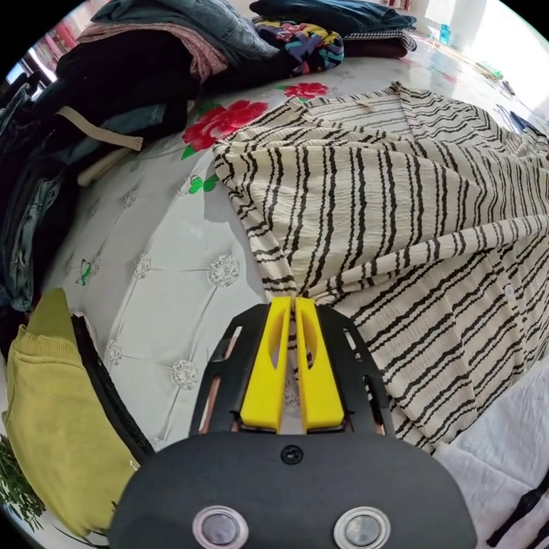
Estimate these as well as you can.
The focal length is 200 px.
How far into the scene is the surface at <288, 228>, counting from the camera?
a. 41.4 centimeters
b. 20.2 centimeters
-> b. 20.2 centimeters
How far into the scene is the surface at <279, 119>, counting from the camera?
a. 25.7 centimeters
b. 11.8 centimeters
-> a. 25.7 centimeters
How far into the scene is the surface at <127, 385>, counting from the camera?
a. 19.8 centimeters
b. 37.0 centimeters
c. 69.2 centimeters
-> a. 19.8 centimeters
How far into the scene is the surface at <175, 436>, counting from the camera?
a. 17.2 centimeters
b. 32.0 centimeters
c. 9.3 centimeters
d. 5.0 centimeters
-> a. 17.2 centimeters
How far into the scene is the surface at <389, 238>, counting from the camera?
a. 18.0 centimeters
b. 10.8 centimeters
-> a. 18.0 centimeters
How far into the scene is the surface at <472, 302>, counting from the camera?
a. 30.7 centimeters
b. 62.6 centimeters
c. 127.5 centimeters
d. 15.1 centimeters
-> d. 15.1 centimeters
